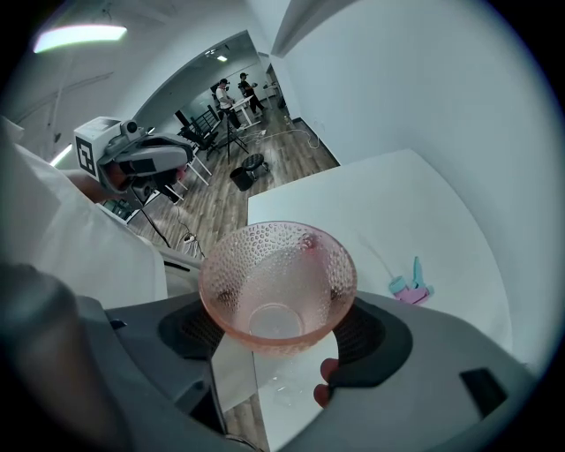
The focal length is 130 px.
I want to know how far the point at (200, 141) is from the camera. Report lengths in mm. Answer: Around 2684 mm
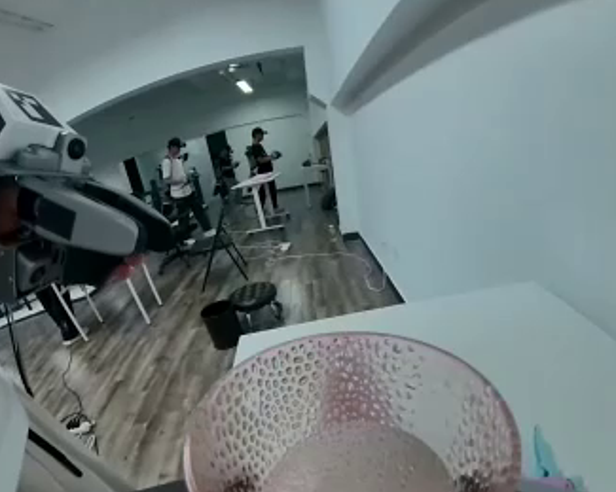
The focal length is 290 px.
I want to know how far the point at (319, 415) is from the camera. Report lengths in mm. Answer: Around 85 mm
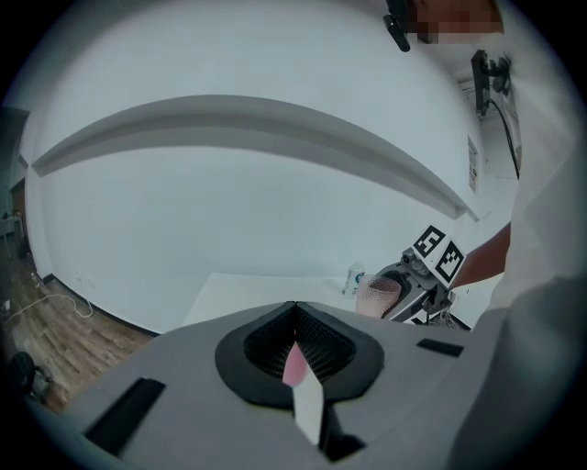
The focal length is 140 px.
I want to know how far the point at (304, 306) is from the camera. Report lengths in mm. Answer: Around 100 mm
